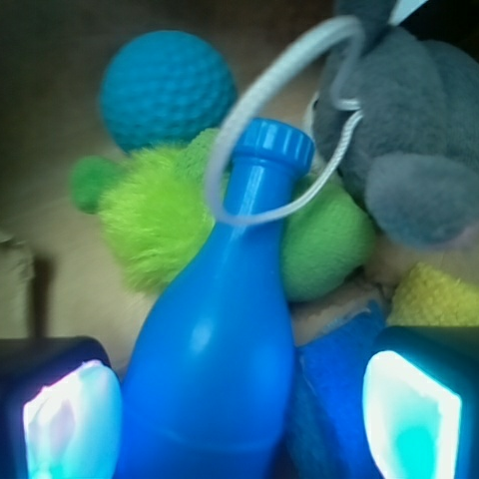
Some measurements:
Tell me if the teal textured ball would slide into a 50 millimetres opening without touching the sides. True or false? true
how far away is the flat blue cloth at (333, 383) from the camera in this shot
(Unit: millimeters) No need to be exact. 70 millimetres
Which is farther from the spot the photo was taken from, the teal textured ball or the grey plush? the teal textured ball
